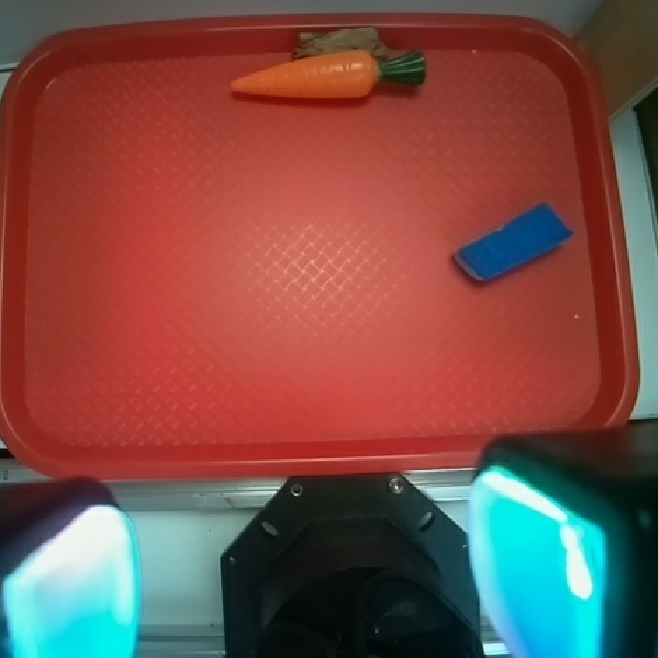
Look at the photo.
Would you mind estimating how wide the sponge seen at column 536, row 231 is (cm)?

2.7 centimetres wide.

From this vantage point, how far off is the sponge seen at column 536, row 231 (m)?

About 0.303 metres from the camera.

